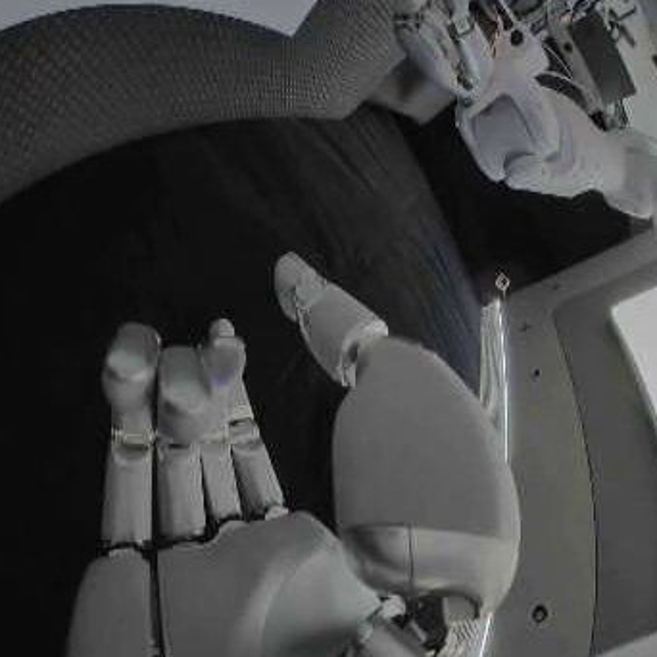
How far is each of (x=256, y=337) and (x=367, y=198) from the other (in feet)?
3.24

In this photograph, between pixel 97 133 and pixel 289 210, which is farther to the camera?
pixel 289 210

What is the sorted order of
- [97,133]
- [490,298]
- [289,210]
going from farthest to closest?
[490,298]
[289,210]
[97,133]

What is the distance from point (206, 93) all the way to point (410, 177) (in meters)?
2.07

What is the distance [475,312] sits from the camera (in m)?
2.48

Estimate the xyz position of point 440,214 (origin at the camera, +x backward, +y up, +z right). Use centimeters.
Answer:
(-241.5, 92.0, 113.0)

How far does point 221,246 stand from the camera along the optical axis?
0.64m

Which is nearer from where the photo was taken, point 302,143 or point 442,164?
point 302,143

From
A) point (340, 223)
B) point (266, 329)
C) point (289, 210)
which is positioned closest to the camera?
point (266, 329)

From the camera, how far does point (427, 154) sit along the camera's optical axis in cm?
238.9

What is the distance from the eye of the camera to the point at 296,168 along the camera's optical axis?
979 millimetres

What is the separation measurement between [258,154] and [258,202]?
193 mm

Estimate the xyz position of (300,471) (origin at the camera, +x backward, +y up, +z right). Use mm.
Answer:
(-630, -300, -68)

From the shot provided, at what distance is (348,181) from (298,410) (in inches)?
38.48

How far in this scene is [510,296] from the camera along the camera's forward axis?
2483 millimetres

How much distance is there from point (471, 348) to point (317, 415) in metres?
1.88

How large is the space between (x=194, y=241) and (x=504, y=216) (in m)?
2.80

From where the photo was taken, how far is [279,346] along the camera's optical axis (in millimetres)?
686

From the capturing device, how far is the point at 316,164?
1.09 m

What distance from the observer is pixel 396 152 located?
1957mm

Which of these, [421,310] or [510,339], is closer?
[421,310]

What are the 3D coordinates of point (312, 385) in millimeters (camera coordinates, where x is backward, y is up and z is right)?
(-729, -129, -46)

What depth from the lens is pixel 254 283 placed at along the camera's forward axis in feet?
2.24
